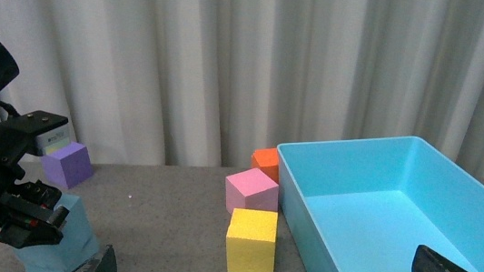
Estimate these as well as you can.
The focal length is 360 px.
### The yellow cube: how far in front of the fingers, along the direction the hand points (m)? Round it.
0.26

